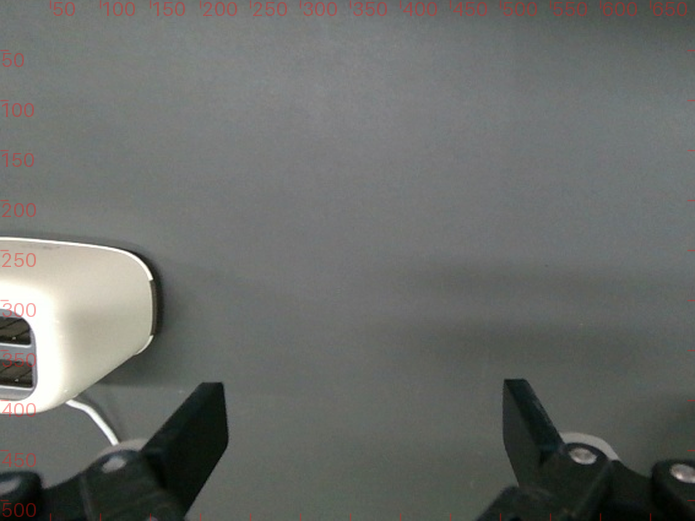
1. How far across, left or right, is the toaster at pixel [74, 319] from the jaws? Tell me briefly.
Something like 28.9 cm left.
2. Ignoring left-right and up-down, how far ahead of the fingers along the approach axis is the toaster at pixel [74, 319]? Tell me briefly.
About 27.0 cm, forward only.
